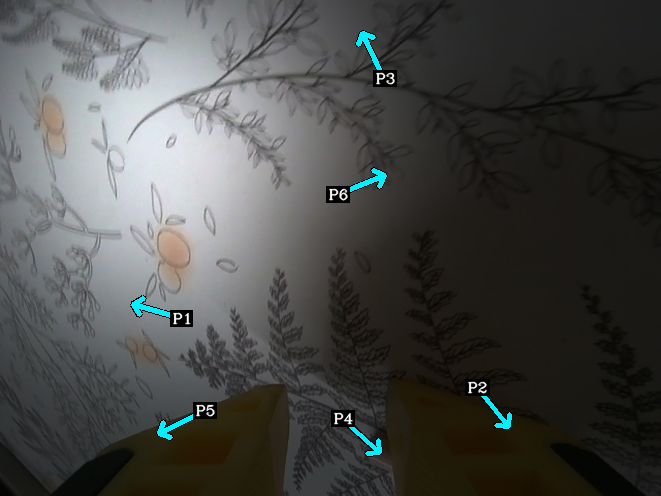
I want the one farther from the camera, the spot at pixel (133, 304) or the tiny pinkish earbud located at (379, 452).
The spot at pixel (133, 304).
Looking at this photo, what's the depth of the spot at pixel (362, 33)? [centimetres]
7.3 centimeters.
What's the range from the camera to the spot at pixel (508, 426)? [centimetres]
6.8 centimeters.
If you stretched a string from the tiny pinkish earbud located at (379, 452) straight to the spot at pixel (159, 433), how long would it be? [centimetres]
5.4 centimeters.
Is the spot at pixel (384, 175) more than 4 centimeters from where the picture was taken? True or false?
True.
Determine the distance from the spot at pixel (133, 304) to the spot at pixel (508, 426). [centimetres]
11.4 centimeters.
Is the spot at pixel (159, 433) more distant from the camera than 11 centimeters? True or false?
False.
